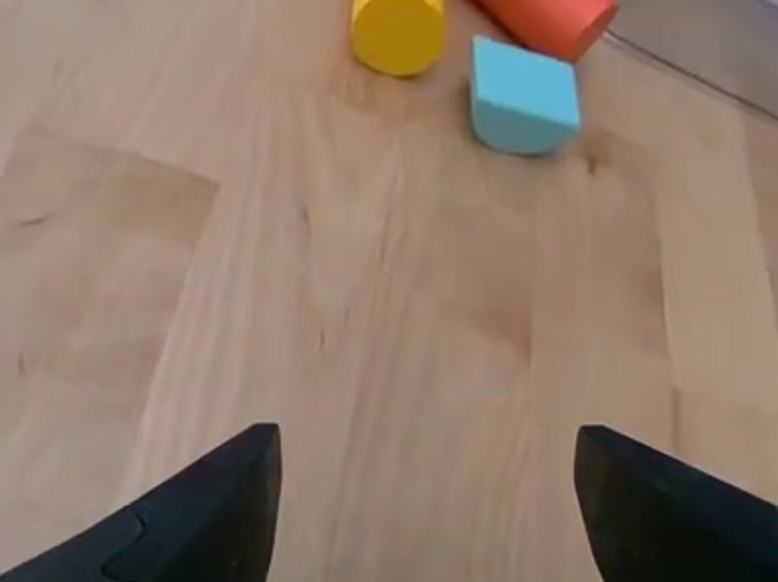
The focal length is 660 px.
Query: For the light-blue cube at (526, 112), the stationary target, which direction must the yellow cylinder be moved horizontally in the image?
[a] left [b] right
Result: [b] right
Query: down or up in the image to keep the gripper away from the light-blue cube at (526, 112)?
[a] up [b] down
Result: [b] down
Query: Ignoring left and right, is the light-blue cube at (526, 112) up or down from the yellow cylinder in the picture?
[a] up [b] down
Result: [b] down
